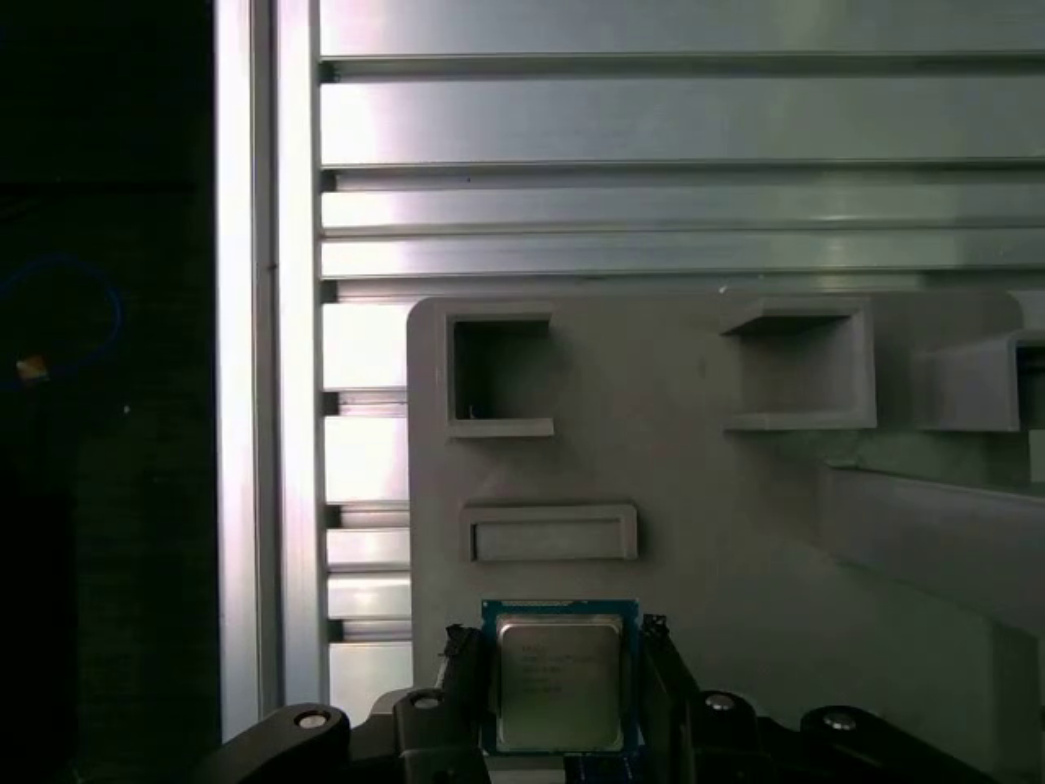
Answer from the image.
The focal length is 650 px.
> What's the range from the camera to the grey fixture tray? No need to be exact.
0.22 metres
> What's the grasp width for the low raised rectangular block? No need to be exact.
0.02 metres
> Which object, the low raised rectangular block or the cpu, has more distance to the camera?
The low raised rectangular block
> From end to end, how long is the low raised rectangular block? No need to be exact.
0.05 metres
